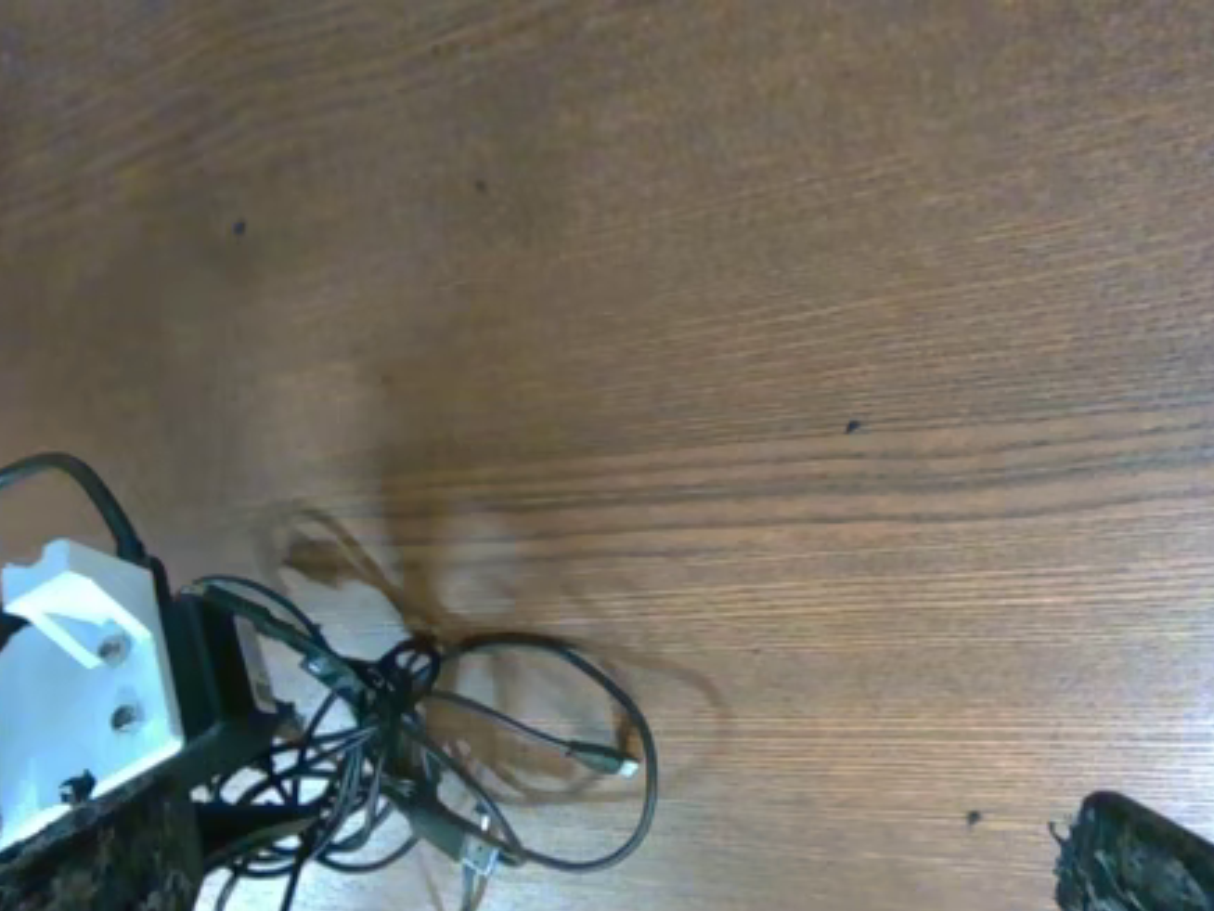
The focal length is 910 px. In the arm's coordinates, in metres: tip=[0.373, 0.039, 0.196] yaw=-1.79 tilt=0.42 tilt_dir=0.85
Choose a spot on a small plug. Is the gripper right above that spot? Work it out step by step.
Small plug: pixel (588, 753)
Going straight down, the gripper lands at: (883, 472)
Gap right in the picture ≈ -0.103 m
Gap up in the picture ≈ -0.118 m
Picture right, in the arm's axes = (cos(yaw), sin(yaw)) = (cos(-1.79), sin(-1.79)) = (-0.217, -0.976)
Picture up, in the arm's axes = (-sin(yaw), cos(yaw)) = (0.976, -0.217)
Move = gap right * picture right + gap up * picture up = -0.103 * (-0.217, -0.976) + (-0.118) * (0.976, -0.217) = (-0.093, 0.126) m
New position = tip + move = (0.373, 0.039) + (-0.093, 0.126) = (0.280, 0.165) m
Distance to move = sqrt((-0.093)^2 + 0.126^2) = 0.157 m
Lined up (within 0.02 m)? 0.157 >= 0.02, so no
